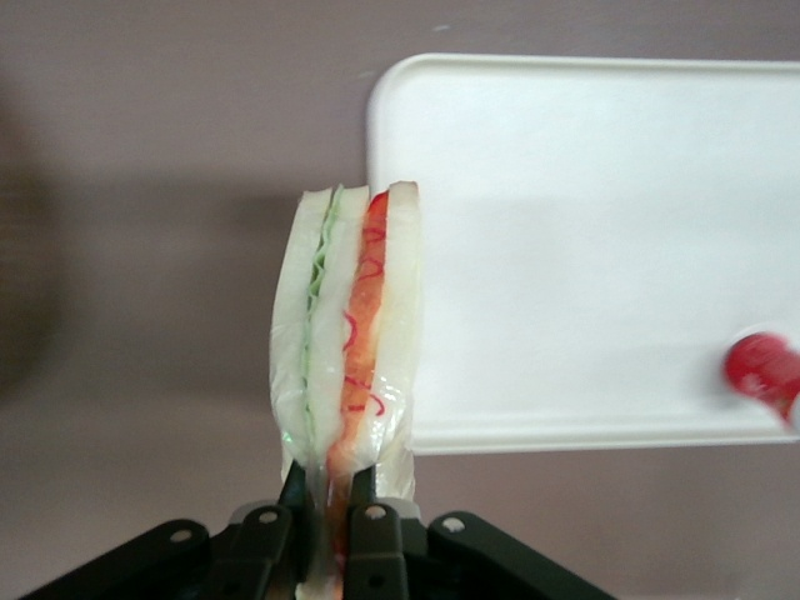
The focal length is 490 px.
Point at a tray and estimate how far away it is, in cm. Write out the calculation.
Position in the image: (613, 200)
Endpoints: (583, 59), (583, 448)
Span in the image = 448 − 59 = 389 px
True span ≈ 27.8 cm
Depth = focal length × true span ÷ span in the image = 490 × 27.8 ÷ 389 = 35.0 cm
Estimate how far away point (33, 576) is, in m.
0.39
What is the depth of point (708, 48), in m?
0.29
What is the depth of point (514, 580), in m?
0.09
